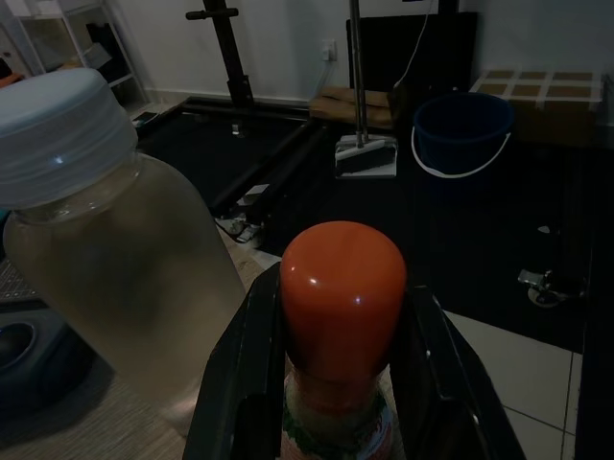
The distance from the camera to pixel (x=318, y=402) is 9.5 cm.
The range from the camera to the red-orange cap at (x=342, y=287) is 7.3 cm.
The distance from the camera to pixel (x=342, y=305) comes out to 7.4 cm.
Pixel (x=390, y=269) lies at roughly 7.4 cm from the camera.
The camera is separated from pixel (x=244, y=203) by 118.8 cm.
Pixel (x=469, y=169) lies at a distance from the red-orange cap at (x=342, y=287) of about 101.9 cm.
